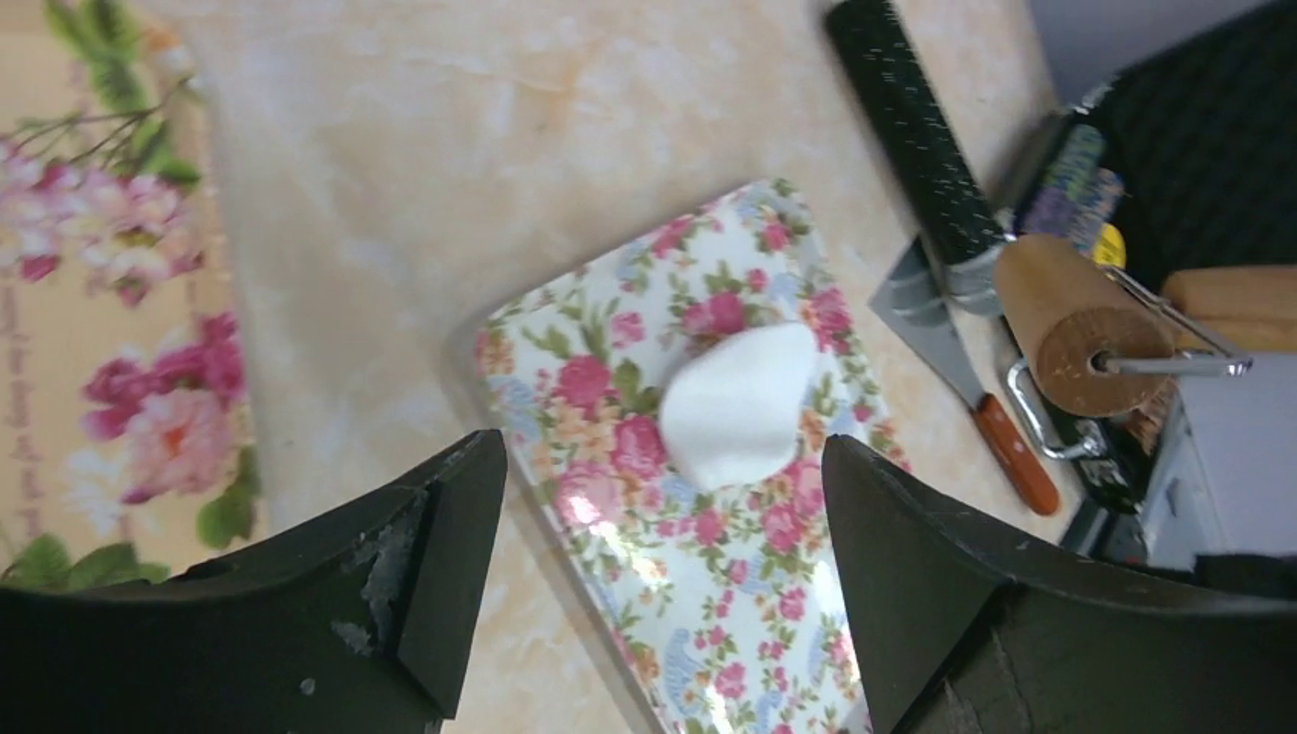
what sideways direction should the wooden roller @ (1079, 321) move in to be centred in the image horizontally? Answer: left
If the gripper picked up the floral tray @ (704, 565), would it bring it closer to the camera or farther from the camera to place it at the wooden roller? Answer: closer
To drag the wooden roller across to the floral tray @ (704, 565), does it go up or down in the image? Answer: down
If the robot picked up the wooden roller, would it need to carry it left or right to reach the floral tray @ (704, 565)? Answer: left
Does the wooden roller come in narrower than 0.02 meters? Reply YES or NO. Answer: NO
